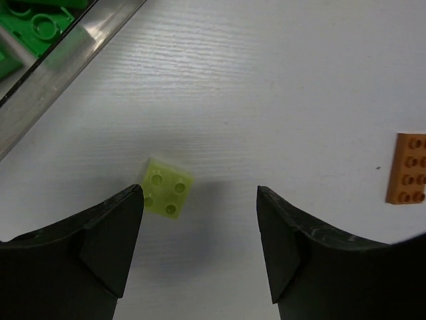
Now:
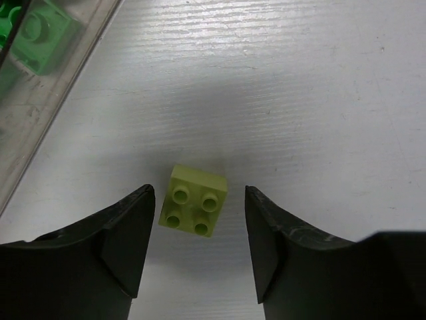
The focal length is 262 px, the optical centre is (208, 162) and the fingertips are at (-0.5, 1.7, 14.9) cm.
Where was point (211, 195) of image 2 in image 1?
[181, 181]
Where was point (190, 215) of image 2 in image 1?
[163, 197]
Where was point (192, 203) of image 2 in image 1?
[165, 186]
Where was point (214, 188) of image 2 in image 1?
[184, 175]
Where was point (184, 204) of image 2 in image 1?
[158, 186]
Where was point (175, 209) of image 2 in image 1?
[150, 191]
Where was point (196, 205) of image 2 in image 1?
[168, 188]
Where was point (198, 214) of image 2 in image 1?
[169, 196]
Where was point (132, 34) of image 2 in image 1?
[128, 50]
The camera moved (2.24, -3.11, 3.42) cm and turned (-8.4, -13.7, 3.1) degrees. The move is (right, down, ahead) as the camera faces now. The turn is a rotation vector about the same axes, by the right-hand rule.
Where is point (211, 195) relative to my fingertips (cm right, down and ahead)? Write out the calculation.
Same point in image 1: (181, 181)
Lens distortion: small
Corrected for the turn = (181, 181) rotated by (8.4, 13.7, -3.1) degrees = (244, 142)
Shift in y = 142 - 195 = -53 px
Pixels from centre = 142 - 162 = -20 px
Depth = (focal length × move down - pixels from centre × move ahead) / shift = (262 × (-3.11) - (-20) × 3.42) / (-53) = (-814.82 - (-68.4)) / (-53) = -746.42 / (-53) = 14.1 cm
Right of the camera = (x - centre x) × depth / focal length = (211 - 208) × 14.1 / 262 = 0.2 cm
Down from the camera = (y - centre y) × depth / focal length = (195 - 162) × 14.1 / 262 = 1.8 cm
Offset = (right, down, depth) - fingertips = (0.2, 1.8, 14.1) - (-0.5, 1.7, 14.9) = (0.7, 0.1, -0.8) cm
Between the fingers? yes
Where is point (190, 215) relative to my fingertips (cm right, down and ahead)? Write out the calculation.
Same point in image 1: (163, 197)
Lens distortion: small
Corrected for the turn = (163, 197) rotated by (8.4, 13.7, -3.1) degrees = (227, 159)
Shift in y = 159 - 215 = -56 px
Pixels from centre = 159 - 162 = -3 px
Depth = (focal length × move down - pixels from centre × move ahead) / shift = (262 × (-3.11) - (-3) × 3.42) / (-56) = (-814.82 - (-10.26)) / (-56) = -804.56 / (-56) = 14.4 cm
Right of the camera = (x - centre x) × depth / focal length = (190 - 208) × 14.4 / 262 = -1.0 cm
Down from the camera = (y - centre y) × depth / focal length = (215 - 162) × 14.4 / 262 = 2.9 cm
Offset = (right, down, depth) - fingertips = (-1.0, 2.9, 14.4) - (-0.5, 1.7, 14.9) = (-0.5, 1.2, -0.5) cm
Between the fingers? yes
